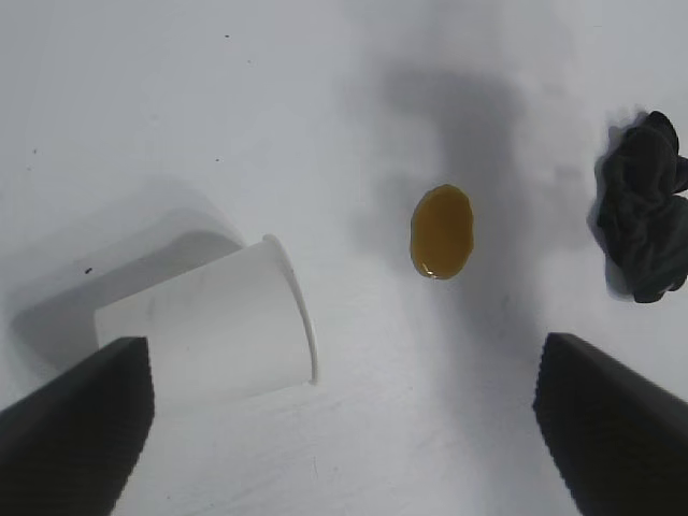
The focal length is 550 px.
<question>How far does the cup at pixel column 210, row 334 lie from the point of view of this shot (mm)?</question>
<answer>214</answer>
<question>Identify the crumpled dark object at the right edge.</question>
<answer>A bunched-up piece of black, fabric-like material</answer>
<question>Which is further off, point column 429, row 501 or point column 650, row 70?</question>
<answer>point column 650, row 70</answer>
<question>Tell me the distance from the viewpoint to point column 474, row 315. Measure in mm.</question>
<answer>354</answer>
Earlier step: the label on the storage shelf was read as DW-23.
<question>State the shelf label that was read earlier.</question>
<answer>The shelf label was DW-23.</answer>
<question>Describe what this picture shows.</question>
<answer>A white cup lies on its side on a pale, speckled surface near an amber oval object and a crumpled black item, with dark gripper fingers at the bottom corners.</answer>
<question>What's the depth to point column 334, row 56 (mm)?</question>
<answer>313</answer>
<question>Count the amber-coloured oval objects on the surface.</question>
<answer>There is one amber-coloured oval object.</answer>
